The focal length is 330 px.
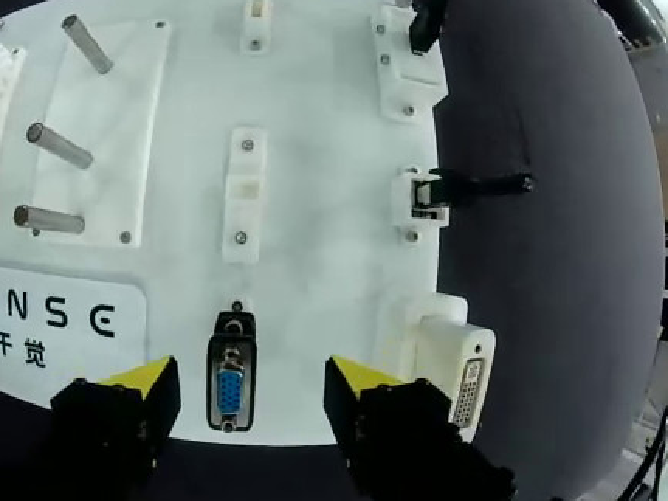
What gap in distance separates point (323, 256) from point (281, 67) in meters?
0.09

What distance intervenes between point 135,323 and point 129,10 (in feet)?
0.56

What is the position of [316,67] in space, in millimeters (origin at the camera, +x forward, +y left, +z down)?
(145, 5, -90)

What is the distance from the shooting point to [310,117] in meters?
0.14

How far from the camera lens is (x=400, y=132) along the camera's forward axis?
0.15 metres

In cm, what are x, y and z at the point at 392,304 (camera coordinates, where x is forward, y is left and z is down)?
(13.6, -2.5, 2.3)

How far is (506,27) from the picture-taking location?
194 mm

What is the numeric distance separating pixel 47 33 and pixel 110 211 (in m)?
0.14

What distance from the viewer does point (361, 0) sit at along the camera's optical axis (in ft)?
0.50

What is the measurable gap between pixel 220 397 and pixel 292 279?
6.4 cm

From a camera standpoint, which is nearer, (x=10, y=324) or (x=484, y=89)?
(x=10, y=324)

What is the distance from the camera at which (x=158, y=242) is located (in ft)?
0.41

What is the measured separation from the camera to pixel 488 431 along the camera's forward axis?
184mm

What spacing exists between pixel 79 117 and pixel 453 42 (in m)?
0.23

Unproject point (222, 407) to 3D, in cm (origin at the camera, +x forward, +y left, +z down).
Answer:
(8.8, 3.2, 4.9)

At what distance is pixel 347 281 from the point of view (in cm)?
14.7

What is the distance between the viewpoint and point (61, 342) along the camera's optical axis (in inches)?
4.34

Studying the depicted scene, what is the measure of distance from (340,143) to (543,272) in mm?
162

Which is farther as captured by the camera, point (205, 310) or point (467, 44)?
point (467, 44)

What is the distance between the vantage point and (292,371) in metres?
0.14

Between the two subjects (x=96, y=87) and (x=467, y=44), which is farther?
(x=467, y=44)
